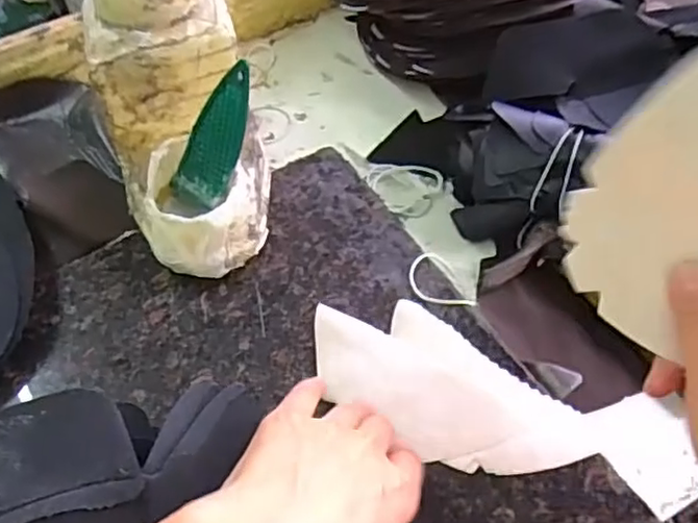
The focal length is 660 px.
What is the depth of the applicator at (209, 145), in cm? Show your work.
Edge pixels: (248, 64), (190, 210)
True size ≈ 10.2 cm
Apparent size = √((248 - 190)² + (210 - 64)²) = 157 px
Distance from the camera = focal length · true size / apparent size = 660 · 10.2 / 157 = 42.9 cm
